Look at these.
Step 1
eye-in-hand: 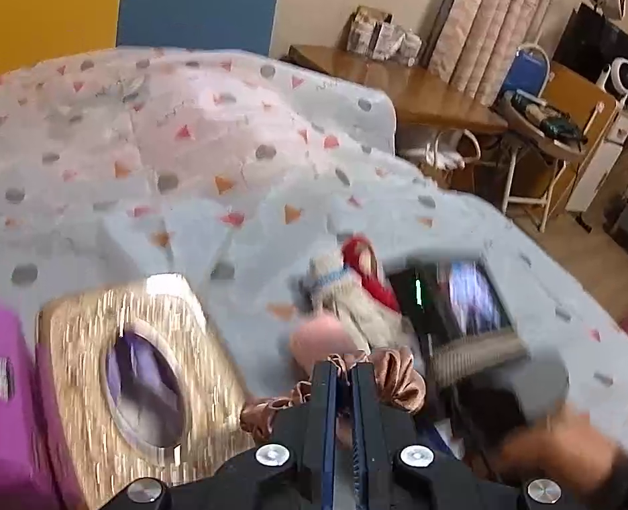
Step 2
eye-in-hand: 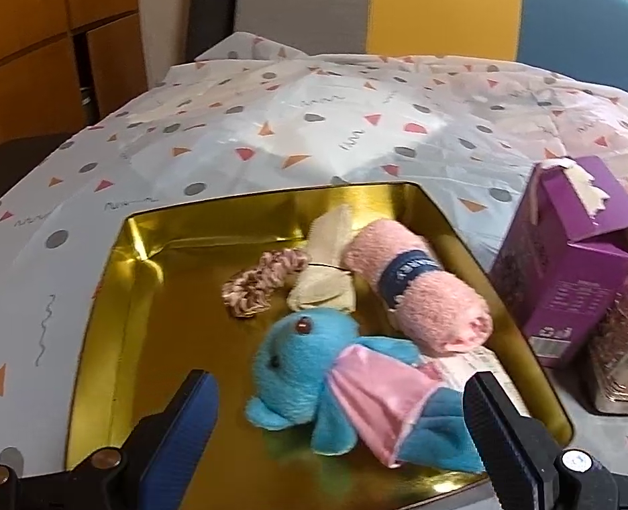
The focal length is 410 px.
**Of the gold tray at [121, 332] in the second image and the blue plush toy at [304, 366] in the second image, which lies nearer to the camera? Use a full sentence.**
Of the gold tray at [121, 332] in the second image and the blue plush toy at [304, 366] in the second image, the lower depth value goes to the blue plush toy.

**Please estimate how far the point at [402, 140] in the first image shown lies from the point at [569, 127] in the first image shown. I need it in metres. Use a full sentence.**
The vector from the point at [402, 140] in the first image shown to the point at [569, 127] in the first image shown has a length of 0.958 metres.

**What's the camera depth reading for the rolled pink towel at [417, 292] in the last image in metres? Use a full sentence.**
The camera is separated from the rolled pink towel at [417, 292] in the last image by 0.257 metres.

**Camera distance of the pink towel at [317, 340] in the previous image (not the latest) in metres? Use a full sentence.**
The camera is separated from the pink towel at [317, 340] in the previous image (not the latest) by 0.339 metres.

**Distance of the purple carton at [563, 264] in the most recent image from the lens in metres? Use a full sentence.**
The depth of the purple carton at [563, 264] in the most recent image is 0.220 metres.

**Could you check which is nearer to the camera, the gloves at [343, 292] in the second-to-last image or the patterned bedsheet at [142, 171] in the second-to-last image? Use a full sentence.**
Of the gloves at [343, 292] in the second-to-last image and the patterned bedsheet at [142, 171] in the second-to-last image, the one in front from the camera's view is the gloves.

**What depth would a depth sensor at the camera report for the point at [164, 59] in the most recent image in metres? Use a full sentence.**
Seen from the camera, the point at [164, 59] in the most recent image lies at a depth of 1.394 metres.

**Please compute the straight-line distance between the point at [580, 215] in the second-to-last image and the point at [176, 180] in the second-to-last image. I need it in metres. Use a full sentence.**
The point at [580, 215] in the second-to-last image and the point at [176, 180] in the second-to-last image are 2.411 metres apart.

